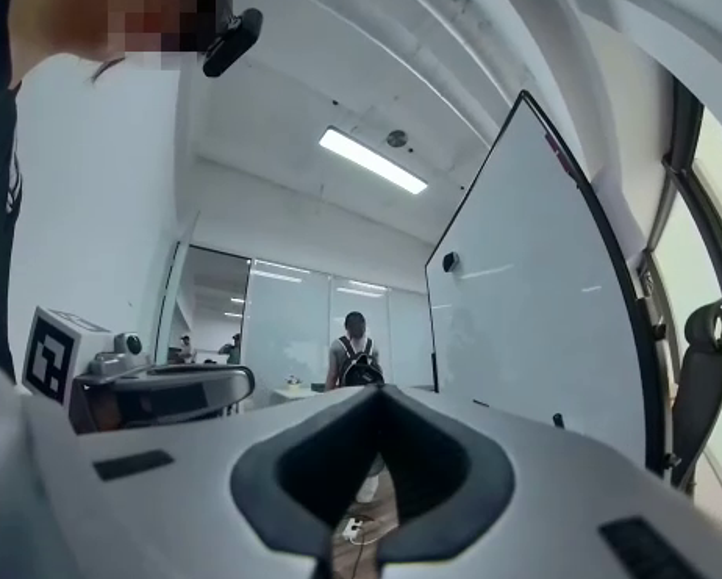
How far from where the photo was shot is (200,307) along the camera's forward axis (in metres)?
2.569

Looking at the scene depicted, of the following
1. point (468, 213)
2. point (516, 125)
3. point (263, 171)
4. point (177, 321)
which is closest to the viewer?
point (516, 125)

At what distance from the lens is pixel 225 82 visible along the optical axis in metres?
1.652

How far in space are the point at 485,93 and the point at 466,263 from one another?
2106 mm

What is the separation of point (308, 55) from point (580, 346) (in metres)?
2.587

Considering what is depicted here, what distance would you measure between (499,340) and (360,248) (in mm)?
3228

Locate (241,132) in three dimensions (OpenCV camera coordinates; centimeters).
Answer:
(-141.5, -177.5, 224.7)

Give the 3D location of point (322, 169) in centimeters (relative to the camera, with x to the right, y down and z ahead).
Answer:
(-52.7, -157.5, 288.4)

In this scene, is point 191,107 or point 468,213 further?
point 191,107

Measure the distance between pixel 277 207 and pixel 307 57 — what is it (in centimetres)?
196.2

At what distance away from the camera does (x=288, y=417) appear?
7.2cm

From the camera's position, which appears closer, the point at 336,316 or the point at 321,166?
the point at 321,166

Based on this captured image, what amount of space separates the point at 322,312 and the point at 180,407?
312.5cm

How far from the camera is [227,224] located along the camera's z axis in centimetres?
275.8

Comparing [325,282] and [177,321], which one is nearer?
[177,321]

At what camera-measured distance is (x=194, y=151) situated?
239.8 cm

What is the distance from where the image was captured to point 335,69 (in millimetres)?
1619

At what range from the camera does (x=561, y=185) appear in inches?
14.77

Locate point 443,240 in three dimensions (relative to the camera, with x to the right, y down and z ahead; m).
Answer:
(0.437, -0.261, 1.189)

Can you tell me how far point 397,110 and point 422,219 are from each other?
84.98 inches

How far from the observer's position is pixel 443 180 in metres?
2.999

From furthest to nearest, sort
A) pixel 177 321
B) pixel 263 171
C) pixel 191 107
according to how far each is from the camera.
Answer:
pixel 263 171, pixel 177 321, pixel 191 107

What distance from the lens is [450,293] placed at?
1117 mm
